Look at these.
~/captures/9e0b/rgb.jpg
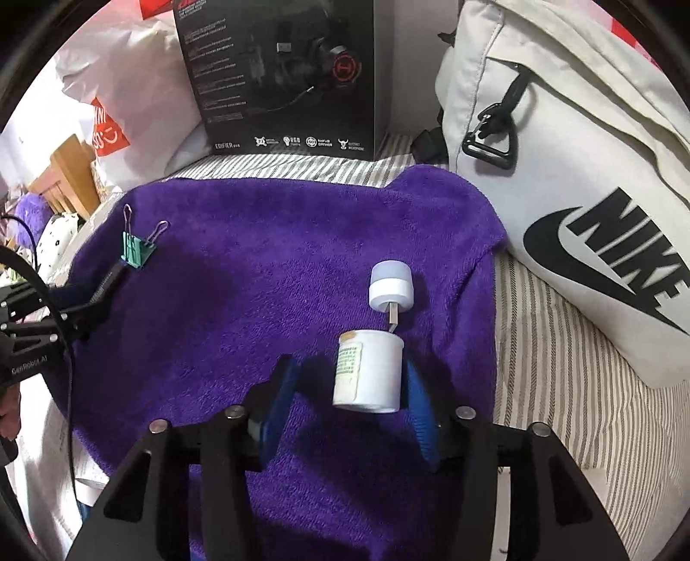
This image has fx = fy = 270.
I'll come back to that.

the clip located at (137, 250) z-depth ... 16.9cm.
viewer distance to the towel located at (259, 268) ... 16.6cm.
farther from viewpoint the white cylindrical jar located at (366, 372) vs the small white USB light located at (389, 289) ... The small white USB light.
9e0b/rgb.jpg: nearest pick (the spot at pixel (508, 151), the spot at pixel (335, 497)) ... The spot at pixel (335, 497).
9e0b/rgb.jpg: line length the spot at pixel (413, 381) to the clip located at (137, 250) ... 22.8cm.
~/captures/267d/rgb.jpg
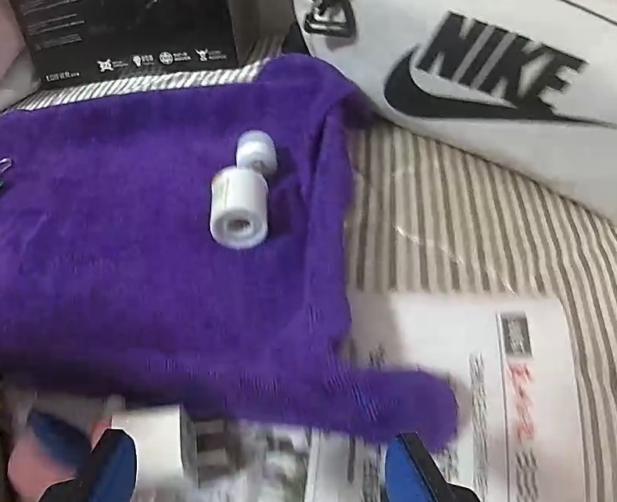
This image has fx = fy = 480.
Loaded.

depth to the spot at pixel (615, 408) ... 18.0cm.
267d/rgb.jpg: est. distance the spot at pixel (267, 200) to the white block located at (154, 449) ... 15.4cm.
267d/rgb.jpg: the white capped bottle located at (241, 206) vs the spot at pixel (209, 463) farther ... The white capped bottle located at (241, 206).
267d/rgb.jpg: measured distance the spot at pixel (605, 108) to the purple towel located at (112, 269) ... 28.1cm.
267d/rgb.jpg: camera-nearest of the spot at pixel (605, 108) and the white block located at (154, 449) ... The white block located at (154, 449).
